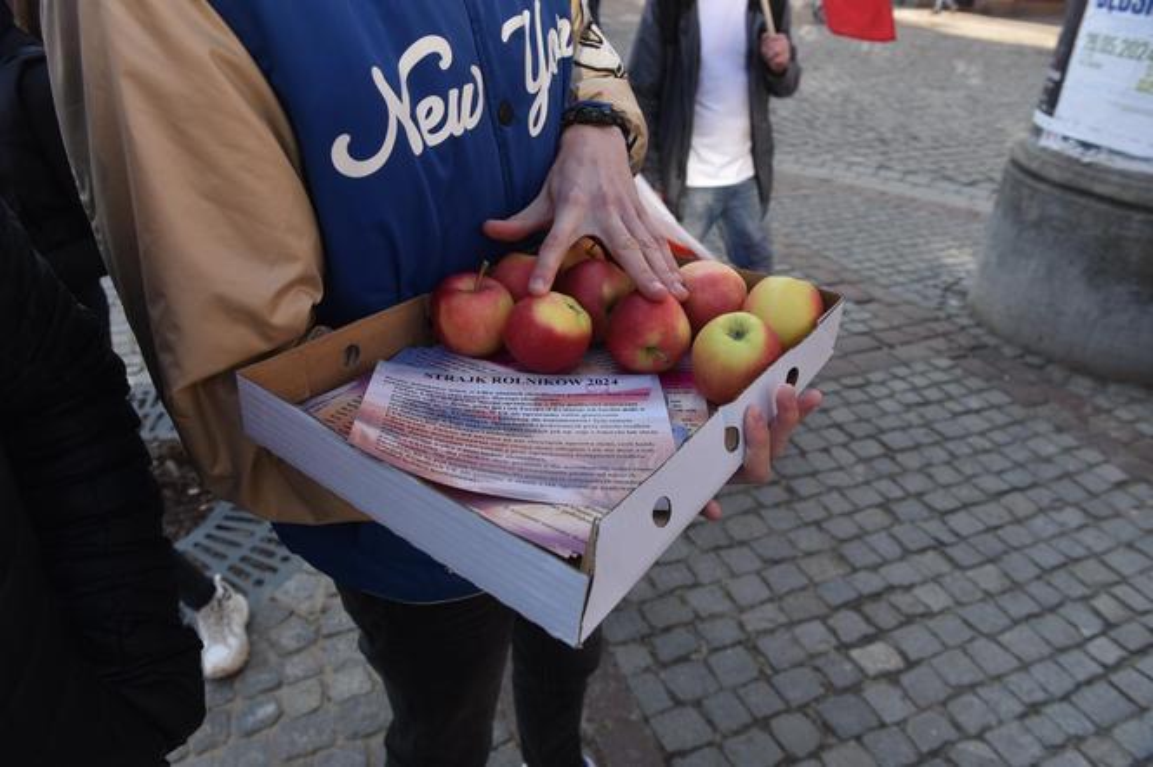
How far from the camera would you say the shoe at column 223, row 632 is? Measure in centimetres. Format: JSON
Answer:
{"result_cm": 178.9}
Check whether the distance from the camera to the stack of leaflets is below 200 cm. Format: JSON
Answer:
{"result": true}
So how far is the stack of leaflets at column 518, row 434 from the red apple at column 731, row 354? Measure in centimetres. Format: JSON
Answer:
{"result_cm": 20.3}
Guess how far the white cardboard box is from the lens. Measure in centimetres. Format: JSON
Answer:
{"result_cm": 75.8}
